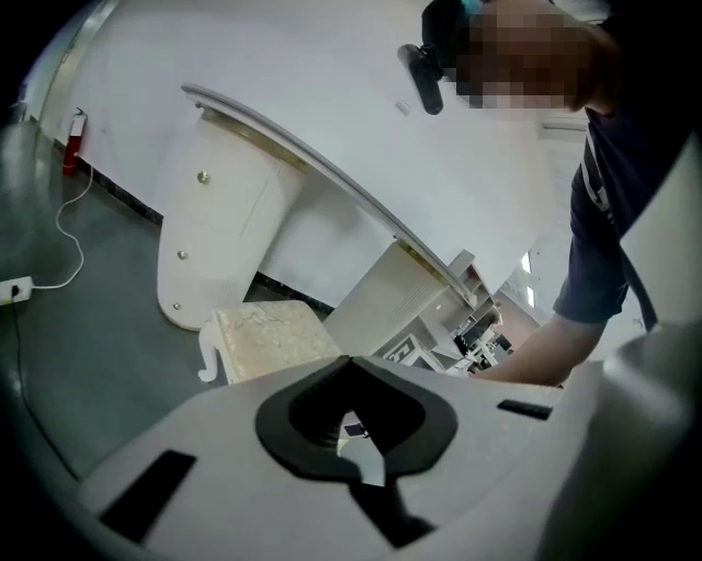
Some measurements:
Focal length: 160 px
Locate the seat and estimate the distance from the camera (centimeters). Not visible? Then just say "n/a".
(274, 334), 31.1 cm
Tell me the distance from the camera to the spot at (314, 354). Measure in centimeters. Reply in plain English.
Approximately 34.0 cm.
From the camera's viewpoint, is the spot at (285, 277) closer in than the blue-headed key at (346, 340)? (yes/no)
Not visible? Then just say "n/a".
n/a
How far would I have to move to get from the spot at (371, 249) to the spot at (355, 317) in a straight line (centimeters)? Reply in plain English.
I'd say 48.9 cm.
